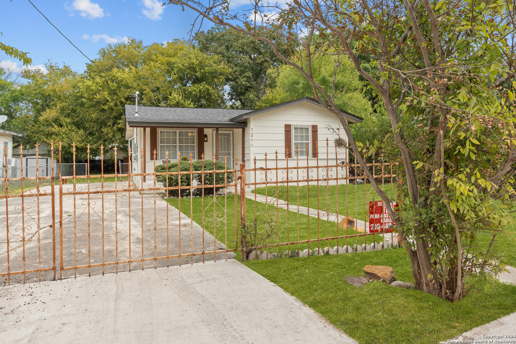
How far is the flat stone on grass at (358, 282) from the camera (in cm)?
445.7
